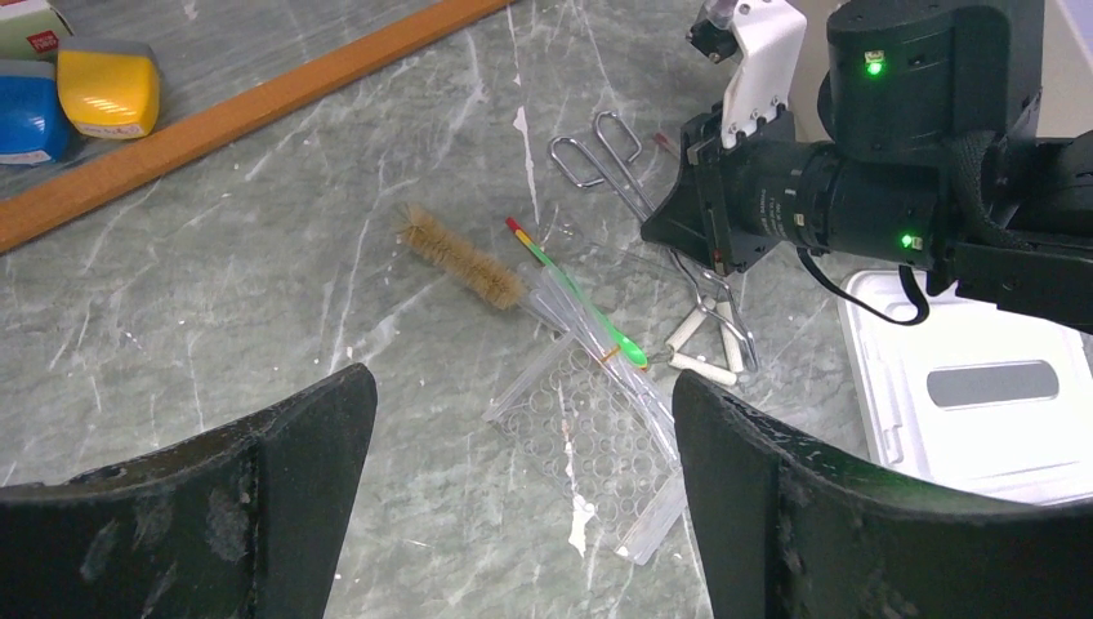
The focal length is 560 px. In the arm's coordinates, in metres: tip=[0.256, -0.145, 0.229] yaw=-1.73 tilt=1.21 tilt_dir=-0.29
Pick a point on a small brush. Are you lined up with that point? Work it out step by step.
Small brush: pixel (431, 239)
Going straight down, the gripper lands at: (421, 439)
Offset right in the picture ~ -0.004 m
Offset up in the picture ~ 0.133 m
Picture right, in the arm's axes = (cos(yaw), sin(yaw)) = (cos(-1.73), sin(-1.73)) = (-0.159, -0.987)
Picture up, in the arm's axes = (-sin(yaw), cos(yaw)) = (0.987, -0.159)
Move = offset right * picture right + offset up * picture up = -0.004 * (-0.159, -0.987) + 0.133 * (0.987, -0.159) = (0.132, -0.017) m
New position = tip + move = (0.256, -0.145) + (0.132, -0.017) = (0.388, -0.162) m
Length of the move = sqrt(0.132**2 + (-0.017)**2) = 0.133 m
Lined up (within 0.02 m)? 0.133 >= 0.02, so no
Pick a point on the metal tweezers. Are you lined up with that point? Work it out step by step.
Metal tweezers: pixel (643, 209)
Going straight down, the gripper lands at: (421, 439)
Offset right in the picture ~ 0.158 m
Offset up in the picture ~ 0.183 m
Picture right, in the arm's axes = (cos(yaw), sin(yaw)) = (cos(-1.73), sin(-1.73)) = (-0.159, -0.987)
Picture up, in the arm's axes = (-sin(yaw), cos(yaw)) = (0.987, -0.159)
Move = offset right * picture right + offset up * picture up = 0.158 * (-0.159, -0.987) + 0.183 * (0.987, -0.159) = (0.155, -0.185) m
New position = tip + move = (0.256, -0.145) + (0.155, -0.185) = (0.411, -0.330) m
Length of the move = sqrt(0.155**2 + (-0.185)**2) = 0.241 m
Lined up (within 0.02 m)? 0.241 >= 0.02, so no
